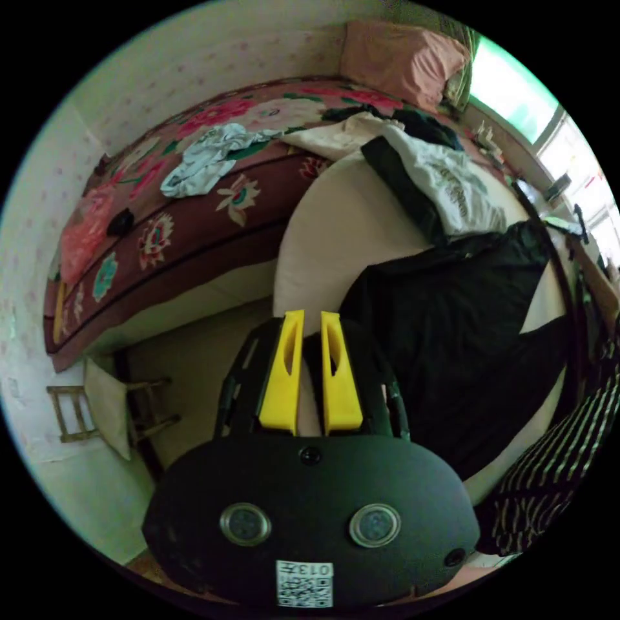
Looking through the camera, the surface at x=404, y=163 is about 275 millimetres away.
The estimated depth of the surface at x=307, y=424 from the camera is 265 millimetres.
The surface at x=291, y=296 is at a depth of 306 millimetres.
